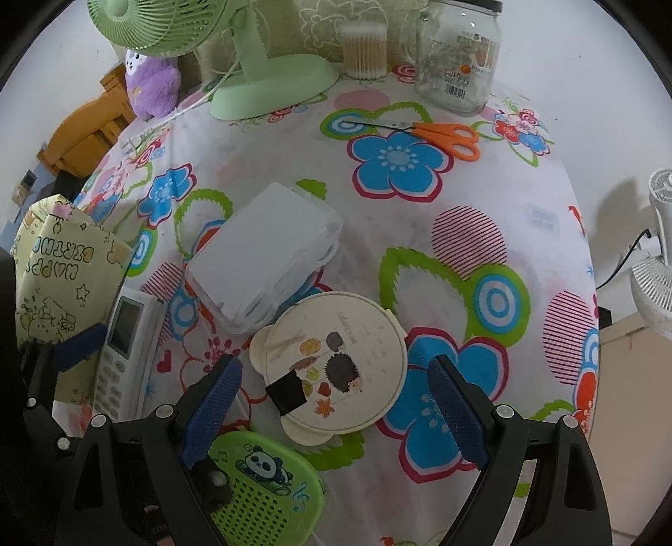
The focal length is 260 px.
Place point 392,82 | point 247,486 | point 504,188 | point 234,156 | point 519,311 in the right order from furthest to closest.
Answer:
point 392,82
point 234,156
point 504,188
point 519,311
point 247,486

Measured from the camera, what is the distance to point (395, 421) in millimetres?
117

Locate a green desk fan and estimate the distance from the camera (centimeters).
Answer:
(273,85), 22.8 centimeters

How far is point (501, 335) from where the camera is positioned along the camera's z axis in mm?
124

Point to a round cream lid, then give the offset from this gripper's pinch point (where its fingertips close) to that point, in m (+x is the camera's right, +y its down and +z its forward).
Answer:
[336, 366], offset (0.000, 0.002, -0.006)

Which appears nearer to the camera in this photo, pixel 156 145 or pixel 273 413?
pixel 273 413

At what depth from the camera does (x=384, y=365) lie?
12.0 centimetres

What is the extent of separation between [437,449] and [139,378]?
0.19m

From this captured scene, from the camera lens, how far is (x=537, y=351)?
0.12m

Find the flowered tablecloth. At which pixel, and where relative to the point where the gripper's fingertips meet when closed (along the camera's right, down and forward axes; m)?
(483,202), offset (0.107, -0.098, 0.028)

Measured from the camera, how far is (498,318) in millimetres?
128

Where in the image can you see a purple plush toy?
(151, 86)

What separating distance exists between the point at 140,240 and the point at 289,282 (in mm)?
171

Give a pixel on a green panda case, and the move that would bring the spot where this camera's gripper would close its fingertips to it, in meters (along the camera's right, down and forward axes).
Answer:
[269,483], offset (-0.035, 0.066, -0.026)

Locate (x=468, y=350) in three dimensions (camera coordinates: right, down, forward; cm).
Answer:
(7.4, 3.4, 12.5)

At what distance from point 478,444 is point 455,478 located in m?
0.07

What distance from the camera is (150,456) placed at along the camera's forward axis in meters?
0.04

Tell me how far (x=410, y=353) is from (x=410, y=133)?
183mm

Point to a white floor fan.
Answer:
(655, 269)

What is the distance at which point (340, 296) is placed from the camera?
13.7cm

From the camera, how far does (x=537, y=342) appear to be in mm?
119

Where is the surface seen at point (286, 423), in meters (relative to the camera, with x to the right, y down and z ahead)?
(-0.024, 0.069, 0.116)

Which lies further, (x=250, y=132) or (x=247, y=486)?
(x=250, y=132)
